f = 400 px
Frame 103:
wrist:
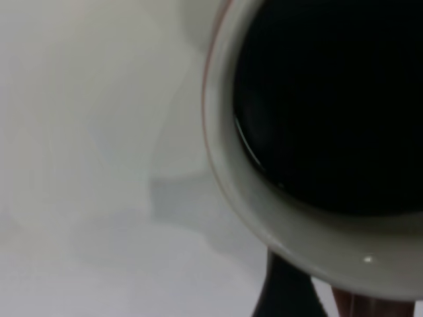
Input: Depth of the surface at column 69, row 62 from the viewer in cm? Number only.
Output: 18.8
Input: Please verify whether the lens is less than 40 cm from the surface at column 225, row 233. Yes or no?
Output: yes
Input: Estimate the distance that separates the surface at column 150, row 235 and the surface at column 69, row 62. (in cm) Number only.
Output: 9.5
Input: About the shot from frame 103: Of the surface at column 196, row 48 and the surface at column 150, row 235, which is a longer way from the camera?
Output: surface at column 150, row 235
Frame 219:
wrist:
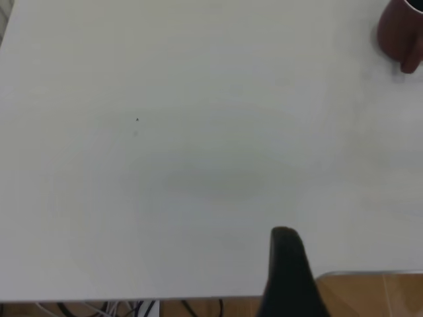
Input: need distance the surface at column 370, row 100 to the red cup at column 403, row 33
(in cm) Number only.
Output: 9.7
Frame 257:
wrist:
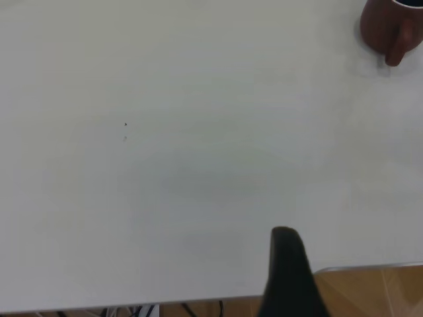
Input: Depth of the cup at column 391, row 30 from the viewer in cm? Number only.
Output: 54.7
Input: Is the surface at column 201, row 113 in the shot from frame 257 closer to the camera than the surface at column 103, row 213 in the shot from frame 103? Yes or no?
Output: no
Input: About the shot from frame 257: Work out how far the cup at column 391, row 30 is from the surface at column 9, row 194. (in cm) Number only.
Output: 54.7
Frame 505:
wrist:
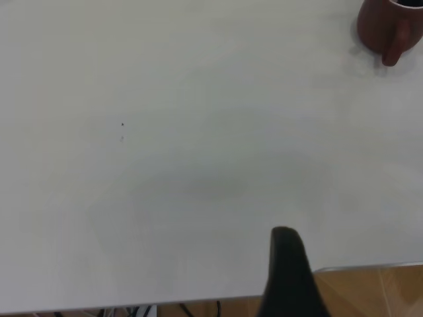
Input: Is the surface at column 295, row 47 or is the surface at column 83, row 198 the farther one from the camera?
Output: surface at column 295, row 47
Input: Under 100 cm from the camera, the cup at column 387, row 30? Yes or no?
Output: yes
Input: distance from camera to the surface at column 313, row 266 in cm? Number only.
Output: 47.1
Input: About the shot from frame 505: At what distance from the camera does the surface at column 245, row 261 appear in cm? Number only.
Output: 47.3
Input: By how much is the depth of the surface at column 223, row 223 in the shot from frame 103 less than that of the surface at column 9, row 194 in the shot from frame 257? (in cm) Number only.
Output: 32.1
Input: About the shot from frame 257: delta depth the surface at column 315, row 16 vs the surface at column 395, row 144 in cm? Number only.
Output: 9.8
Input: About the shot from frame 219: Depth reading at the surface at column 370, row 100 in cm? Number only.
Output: 56.2
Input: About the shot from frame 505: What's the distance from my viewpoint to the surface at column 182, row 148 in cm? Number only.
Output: 54.2
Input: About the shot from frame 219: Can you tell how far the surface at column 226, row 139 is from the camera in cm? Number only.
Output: 54.5
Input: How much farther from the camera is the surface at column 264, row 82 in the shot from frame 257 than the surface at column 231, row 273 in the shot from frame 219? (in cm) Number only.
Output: 10.9
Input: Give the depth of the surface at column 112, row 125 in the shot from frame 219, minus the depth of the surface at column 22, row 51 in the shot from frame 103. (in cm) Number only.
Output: 37.2
